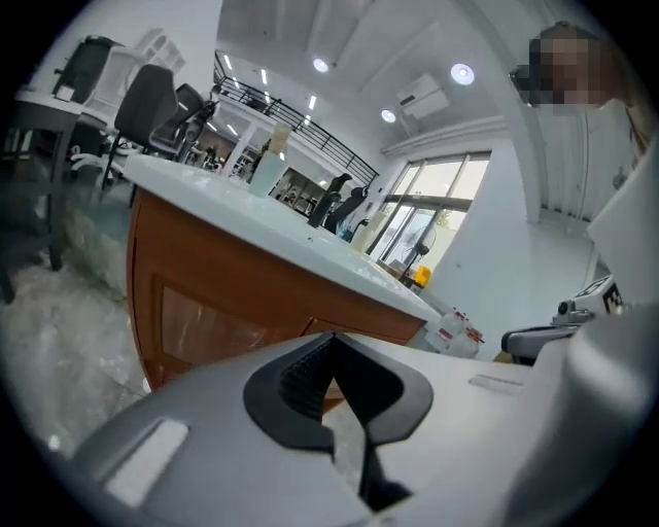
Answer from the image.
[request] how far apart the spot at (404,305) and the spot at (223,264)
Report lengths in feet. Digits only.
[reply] 0.9
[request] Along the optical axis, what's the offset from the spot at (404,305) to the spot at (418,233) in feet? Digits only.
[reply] 11.5
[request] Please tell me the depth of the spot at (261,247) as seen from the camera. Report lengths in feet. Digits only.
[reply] 0.5
